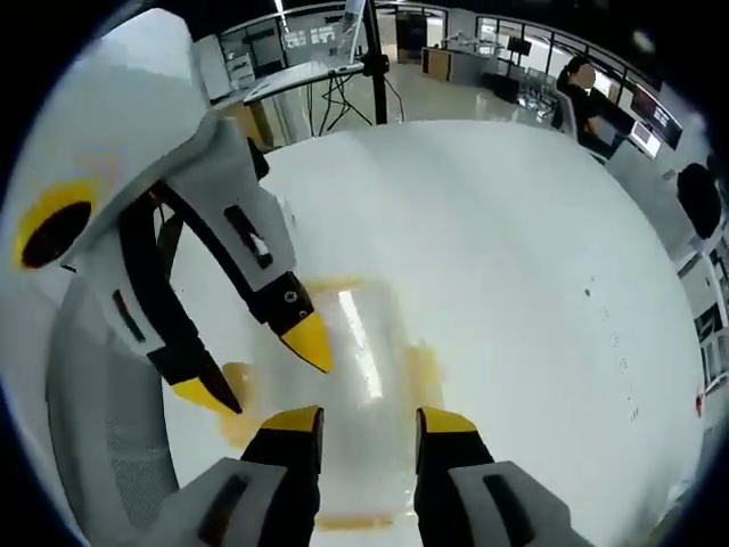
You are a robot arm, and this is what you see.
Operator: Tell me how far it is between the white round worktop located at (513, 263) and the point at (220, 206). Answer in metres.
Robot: Measured point to point, the white round worktop located at (513, 263) and the point at (220, 206) are 0.295 m apart.
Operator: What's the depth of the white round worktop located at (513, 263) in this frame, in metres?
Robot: The camera sees the white round worktop located at (513, 263) at a depth of 0.253 m.
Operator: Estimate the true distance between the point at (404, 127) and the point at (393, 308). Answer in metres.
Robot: The real-world distance between the point at (404, 127) and the point at (393, 308) is approximately 0.433 m.
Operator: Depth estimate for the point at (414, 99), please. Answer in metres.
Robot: The point at (414, 99) appears at a camera distance of 2.292 m.
